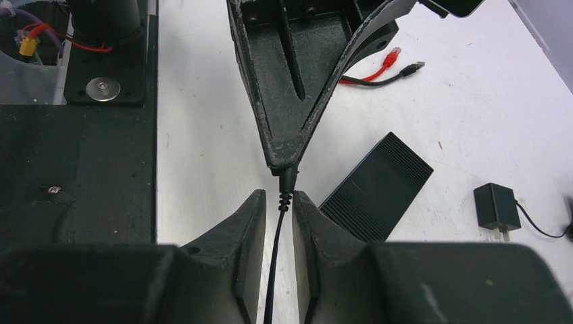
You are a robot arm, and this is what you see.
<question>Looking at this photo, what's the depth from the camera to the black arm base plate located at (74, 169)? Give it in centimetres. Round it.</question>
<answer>I'd say 25 centimetres.</answer>
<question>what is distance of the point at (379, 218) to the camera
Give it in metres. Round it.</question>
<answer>The depth is 0.28 metres.</answer>
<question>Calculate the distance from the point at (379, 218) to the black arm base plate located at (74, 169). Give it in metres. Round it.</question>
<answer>They're about 0.28 metres apart.</answer>
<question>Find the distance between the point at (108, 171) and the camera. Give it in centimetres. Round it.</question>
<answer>Close to 26 centimetres.</answer>
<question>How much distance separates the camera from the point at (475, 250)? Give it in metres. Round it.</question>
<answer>Its depth is about 0.03 metres.</answer>
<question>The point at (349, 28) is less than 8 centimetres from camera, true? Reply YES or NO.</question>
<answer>NO</answer>
